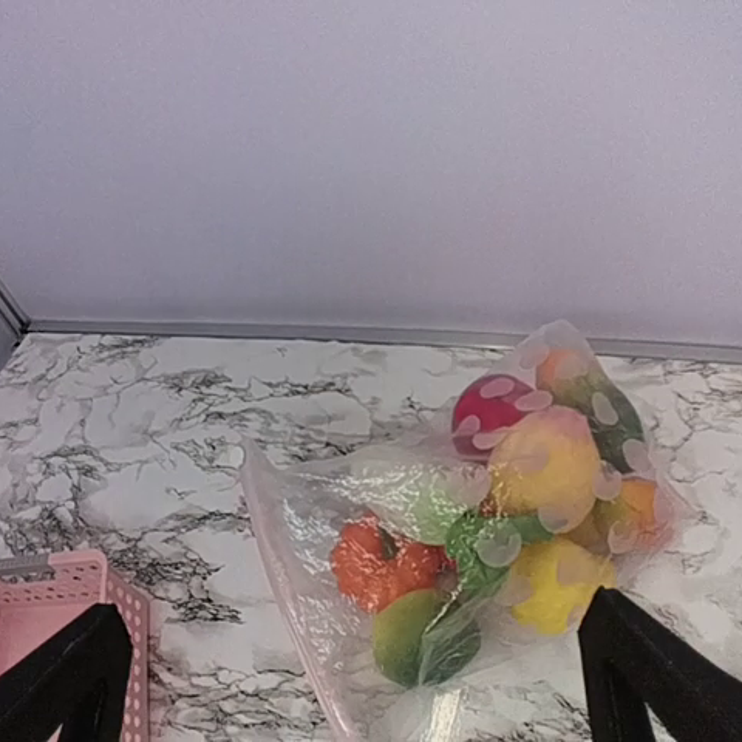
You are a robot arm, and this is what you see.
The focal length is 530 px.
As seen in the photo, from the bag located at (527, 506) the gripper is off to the left.
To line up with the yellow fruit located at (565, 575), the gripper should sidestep right.
